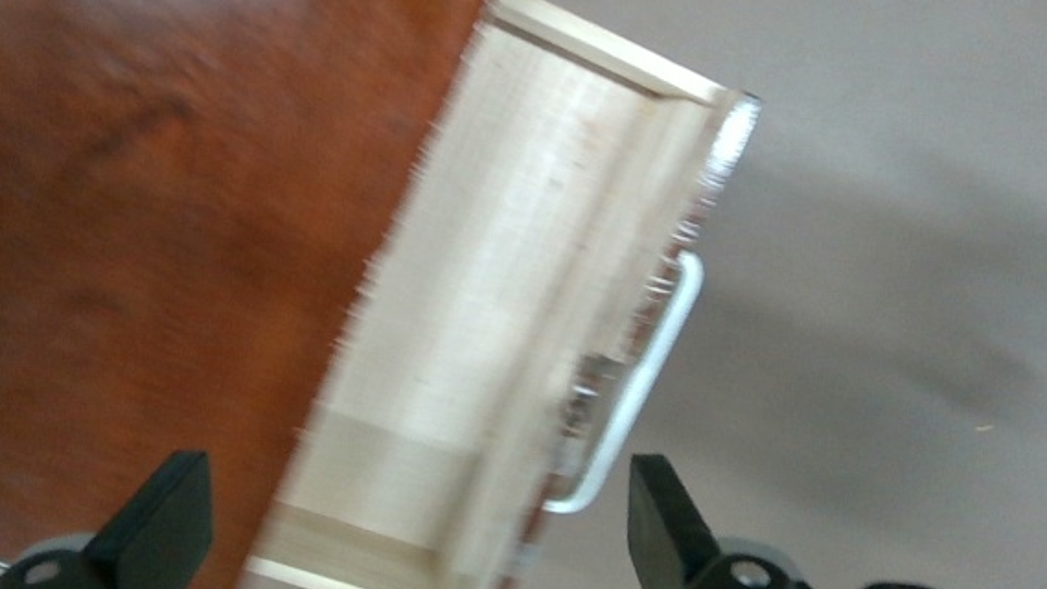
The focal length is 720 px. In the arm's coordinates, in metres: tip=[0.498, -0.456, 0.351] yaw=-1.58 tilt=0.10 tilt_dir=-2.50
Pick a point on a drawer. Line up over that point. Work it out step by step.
Drawer: pixel (578, 159)
Spot straight below the gripper: (419, 260)
Error right in the picture ~ 0.089 m
Error up in the picture ~ 0.055 m
Picture right, in the arm's axes = (cos(yaw), sin(yaw)) = (cos(-1.58), sin(-1.58)) = (-0.009, -1.000)
Picture up, in the arm's axes = (-sin(yaw), cos(yaw)) = (1.000, -0.009)
Move = error right * picture right + error up * picture up = 0.089 * (-0.009, -1.000) + 0.055 * (1.000, -0.009) = (0.054, -0.089) m
New position = tip + move = (0.498, -0.456) + (0.054, -0.089) = (0.552, -0.545) m
Length of the move = sqrt(0.054**2 + (-0.089)**2) = 0.104 m
Already lined up (within 0.02 m)? 0.104 >= 0.02, so no
